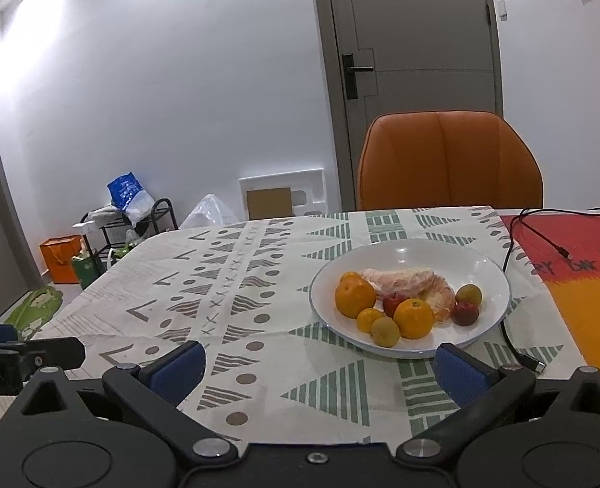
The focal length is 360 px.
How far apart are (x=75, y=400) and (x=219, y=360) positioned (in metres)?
0.291

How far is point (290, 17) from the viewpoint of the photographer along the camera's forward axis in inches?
60.18

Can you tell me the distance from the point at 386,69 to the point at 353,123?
0.323 m

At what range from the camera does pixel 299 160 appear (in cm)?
183.5

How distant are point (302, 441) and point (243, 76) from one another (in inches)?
70.60

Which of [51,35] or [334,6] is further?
[51,35]

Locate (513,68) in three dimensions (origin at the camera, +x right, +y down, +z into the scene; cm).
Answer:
(96.4, -82.4, 129.1)

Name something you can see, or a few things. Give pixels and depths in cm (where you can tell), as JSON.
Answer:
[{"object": "largest", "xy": [354, 294], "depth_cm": 35.1}, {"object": "orange chair", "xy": [449, 162], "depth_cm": 82.9}, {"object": "grey door", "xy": [413, 37], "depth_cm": 147.4}, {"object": "white plate", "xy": [430, 256], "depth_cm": 41.3}, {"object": "black cable", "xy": [508, 342]}, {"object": "counter", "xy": [260, 306], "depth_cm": 41.6}]

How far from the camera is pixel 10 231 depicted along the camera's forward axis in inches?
82.78

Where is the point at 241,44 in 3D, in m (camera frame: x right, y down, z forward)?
(-0.306, -1.018, 1.622)

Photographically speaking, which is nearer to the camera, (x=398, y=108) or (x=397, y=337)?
(x=397, y=337)

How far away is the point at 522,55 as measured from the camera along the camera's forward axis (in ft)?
3.845

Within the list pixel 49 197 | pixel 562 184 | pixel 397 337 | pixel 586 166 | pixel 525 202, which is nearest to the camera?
pixel 397 337

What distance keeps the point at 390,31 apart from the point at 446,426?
5.986ft

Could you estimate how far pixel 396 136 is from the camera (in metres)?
0.811

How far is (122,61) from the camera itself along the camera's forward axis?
1718 mm

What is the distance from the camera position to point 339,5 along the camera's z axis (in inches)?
57.73

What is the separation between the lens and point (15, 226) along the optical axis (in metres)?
2.096
